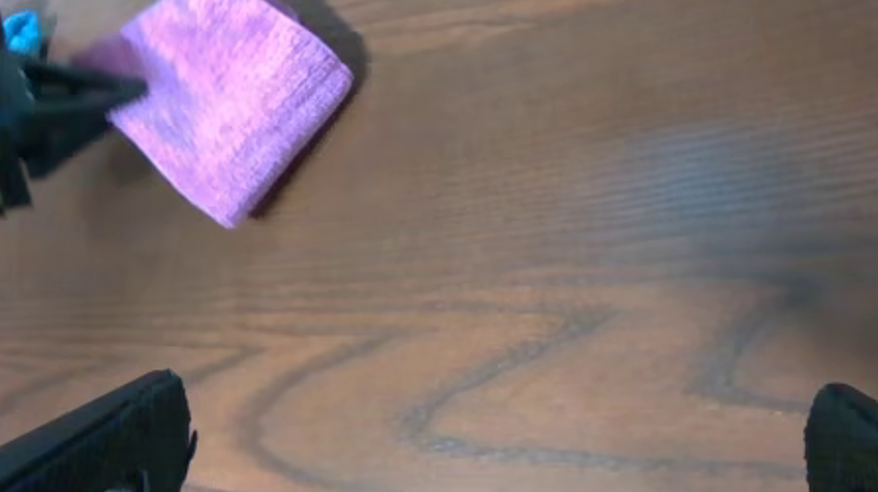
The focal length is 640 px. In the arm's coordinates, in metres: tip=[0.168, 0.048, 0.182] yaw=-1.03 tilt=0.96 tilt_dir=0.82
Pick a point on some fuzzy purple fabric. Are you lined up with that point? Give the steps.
Fuzzy purple fabric: pixel (247, 77)
Going straight down, the gripper lands at: (667, 487)
Offset right in the image ≈ -0.216 m
Offset up in the image ≈ 0.224 m
Image right, in the arm's axes = (cos(yaw), sin(yaw)) = (cos(-1.03), sin(-1.03)) = (0.515, -0.857)
Image up, in the arm's axes = (-sin(yaw), cos(yaw)) = (0.857, 0.515)
Move = offset right · image right + offset up · image up = -0.216 · (0.515, -0.857) + 0.224 · (0.857, 0.515) = (0.081, 0.300) m
New position = tip + move = (0.168, 0.048) + (0.081, 0.300) = (0.249, 0.348) m
Distance to move = √(0.081² + 0.300²) = 0.311 m
Lined up (within 0.02 m)? 0.311 ≥ 0.02, so no
